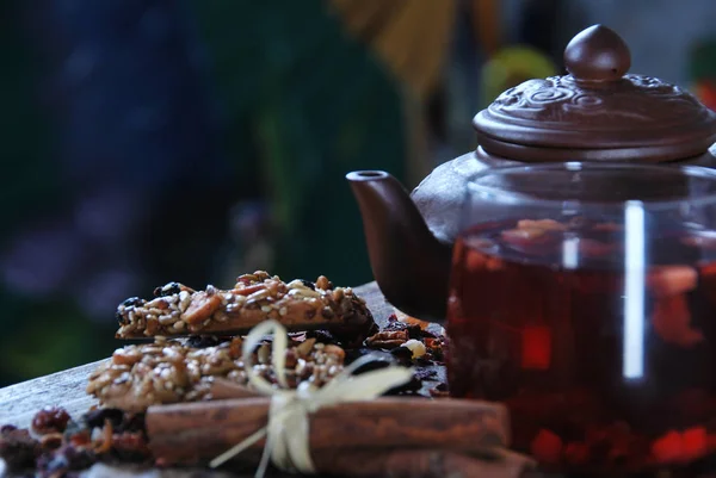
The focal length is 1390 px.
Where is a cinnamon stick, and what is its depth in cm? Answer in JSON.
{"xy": [328, 426], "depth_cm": 34.3}
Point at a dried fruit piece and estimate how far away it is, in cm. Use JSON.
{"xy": [674, 322], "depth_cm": 33.6}
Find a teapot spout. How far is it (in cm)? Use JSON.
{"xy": [402, 247], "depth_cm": 39.4}
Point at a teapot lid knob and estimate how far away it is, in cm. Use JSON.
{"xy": [597, 55], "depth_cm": 40.3}
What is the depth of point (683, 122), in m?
0.396
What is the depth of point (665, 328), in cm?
33.5
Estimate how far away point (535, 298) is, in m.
0.342
